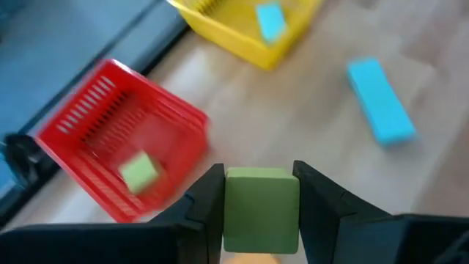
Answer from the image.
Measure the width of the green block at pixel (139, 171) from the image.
3.3 centimetres
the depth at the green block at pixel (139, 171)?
22.9 centimetres
